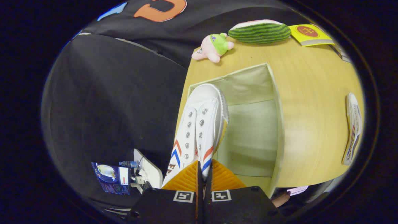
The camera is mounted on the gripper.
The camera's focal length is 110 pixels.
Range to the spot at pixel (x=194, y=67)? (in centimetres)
64.9
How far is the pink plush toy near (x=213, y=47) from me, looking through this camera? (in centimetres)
43.7
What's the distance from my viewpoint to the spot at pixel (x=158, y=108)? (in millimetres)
947
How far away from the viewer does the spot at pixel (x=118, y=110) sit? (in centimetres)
71.3
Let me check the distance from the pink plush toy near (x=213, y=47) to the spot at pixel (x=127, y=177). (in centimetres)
113.0
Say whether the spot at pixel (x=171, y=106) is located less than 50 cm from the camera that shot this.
No
